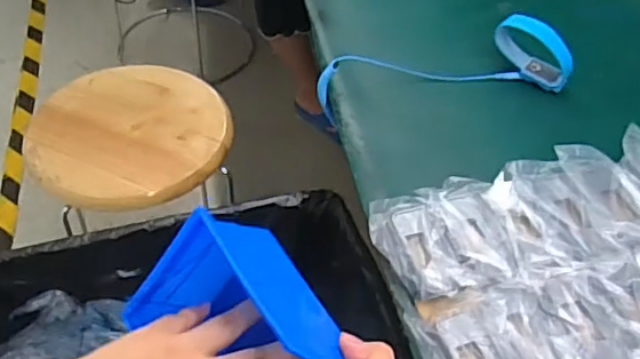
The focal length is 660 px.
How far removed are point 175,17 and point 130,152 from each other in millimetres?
1084

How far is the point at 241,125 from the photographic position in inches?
65.53

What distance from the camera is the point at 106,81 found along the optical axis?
39.70 inches

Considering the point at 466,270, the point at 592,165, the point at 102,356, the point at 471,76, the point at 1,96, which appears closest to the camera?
the point at 102,356

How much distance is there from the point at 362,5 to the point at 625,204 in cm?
34.4

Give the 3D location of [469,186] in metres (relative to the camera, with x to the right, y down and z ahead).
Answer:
(0.114, 0.006, 0.510)

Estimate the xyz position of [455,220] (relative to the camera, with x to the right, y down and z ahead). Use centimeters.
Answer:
(9.9, 3.0, 48.9)

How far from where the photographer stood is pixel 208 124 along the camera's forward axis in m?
0.980

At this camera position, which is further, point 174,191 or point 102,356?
point 174,191

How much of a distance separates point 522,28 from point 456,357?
326mm

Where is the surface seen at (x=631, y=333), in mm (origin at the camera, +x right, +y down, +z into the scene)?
(198, 98, 427)

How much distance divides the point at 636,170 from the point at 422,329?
9.06 inches

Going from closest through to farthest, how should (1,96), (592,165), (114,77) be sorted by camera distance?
(592,165) → (114,77) → (1,96)

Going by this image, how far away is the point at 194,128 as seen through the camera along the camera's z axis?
3.182ft

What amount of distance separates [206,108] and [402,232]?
0.586 metres

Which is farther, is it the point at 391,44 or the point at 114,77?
the point at 114,77

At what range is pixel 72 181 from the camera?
88.1 centimetres

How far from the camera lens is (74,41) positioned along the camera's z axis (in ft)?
5.872

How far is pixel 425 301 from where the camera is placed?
1.468ft

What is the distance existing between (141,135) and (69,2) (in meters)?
1.149

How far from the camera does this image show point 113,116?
3.174 ft

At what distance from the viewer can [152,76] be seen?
1.018 meters

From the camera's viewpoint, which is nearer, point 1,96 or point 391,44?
point 391,44
